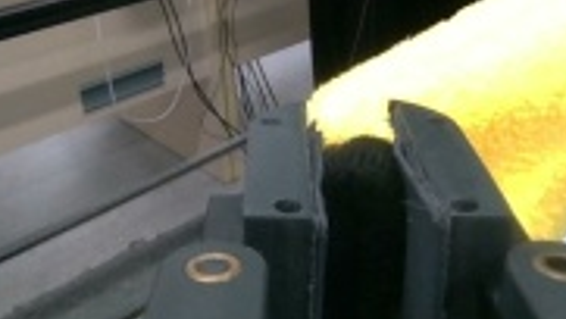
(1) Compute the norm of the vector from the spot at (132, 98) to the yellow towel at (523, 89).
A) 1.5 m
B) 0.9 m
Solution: A)
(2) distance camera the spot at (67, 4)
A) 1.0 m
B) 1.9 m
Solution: A)
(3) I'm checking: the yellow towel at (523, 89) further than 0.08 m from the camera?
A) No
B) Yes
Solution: B)
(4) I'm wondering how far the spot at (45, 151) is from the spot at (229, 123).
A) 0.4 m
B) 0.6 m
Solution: B)
